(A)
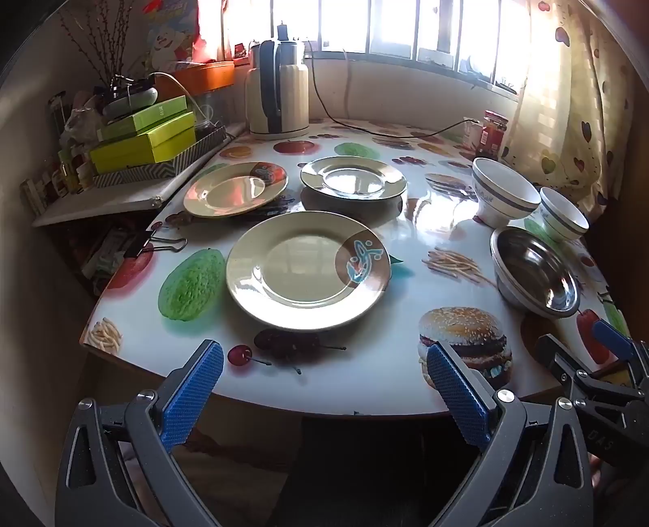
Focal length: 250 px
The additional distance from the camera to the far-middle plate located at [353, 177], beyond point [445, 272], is 11 cm.
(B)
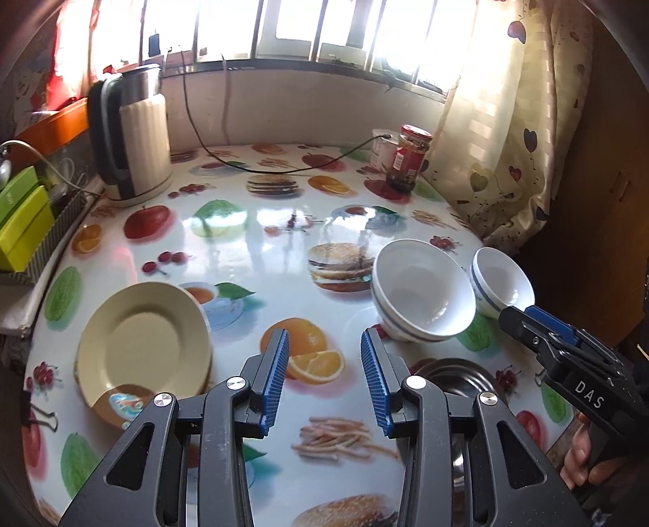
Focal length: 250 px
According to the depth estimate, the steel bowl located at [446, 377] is 20 cm from the camera.
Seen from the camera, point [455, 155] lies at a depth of 52 cm.
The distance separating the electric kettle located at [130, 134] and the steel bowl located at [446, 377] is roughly 51 cm.
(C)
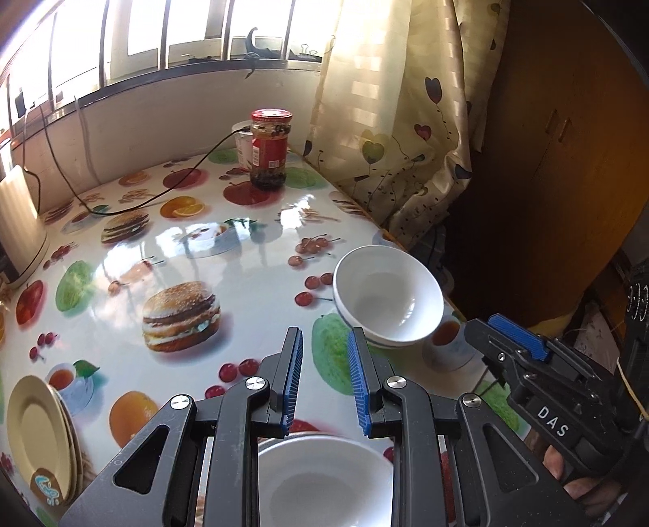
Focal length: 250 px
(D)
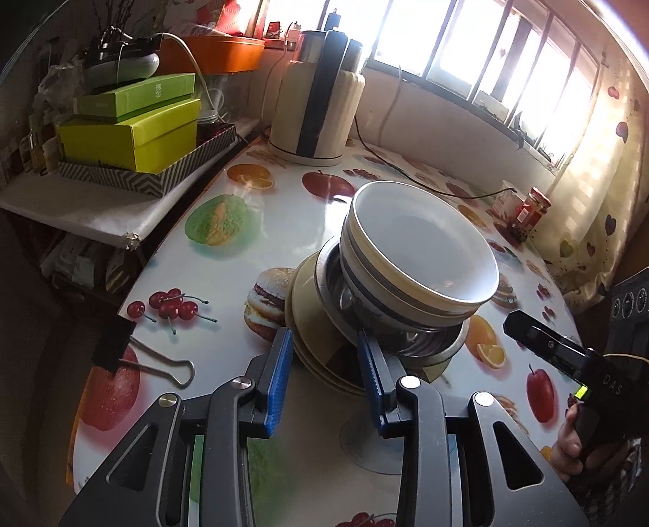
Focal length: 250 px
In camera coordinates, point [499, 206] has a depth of 52 cm.
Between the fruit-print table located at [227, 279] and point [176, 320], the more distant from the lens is the fruit-print table located at [227, 279].
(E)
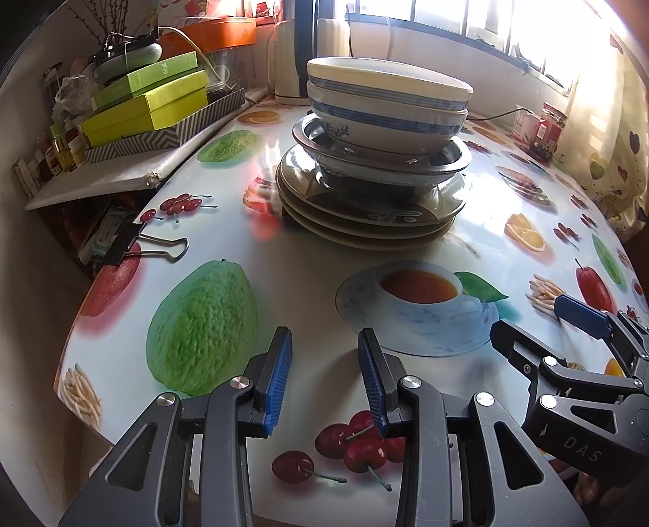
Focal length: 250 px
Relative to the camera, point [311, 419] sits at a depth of 10 cm.
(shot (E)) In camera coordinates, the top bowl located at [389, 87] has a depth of 9 cm.
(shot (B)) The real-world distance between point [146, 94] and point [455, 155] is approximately 68 cm.
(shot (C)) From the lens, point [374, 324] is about 25 cm away.
